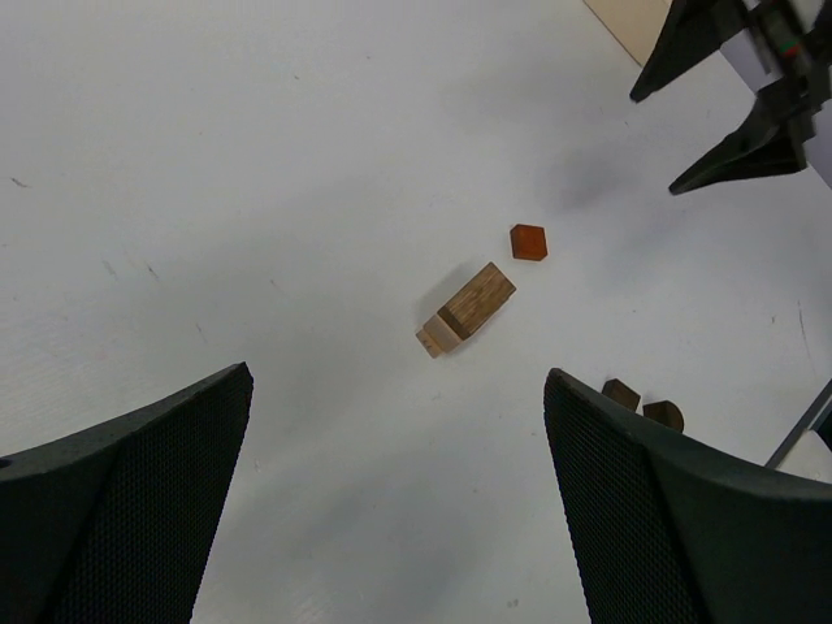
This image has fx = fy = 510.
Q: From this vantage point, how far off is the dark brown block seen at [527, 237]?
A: 47.6 cm.
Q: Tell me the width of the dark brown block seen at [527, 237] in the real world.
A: 3.3 cm.
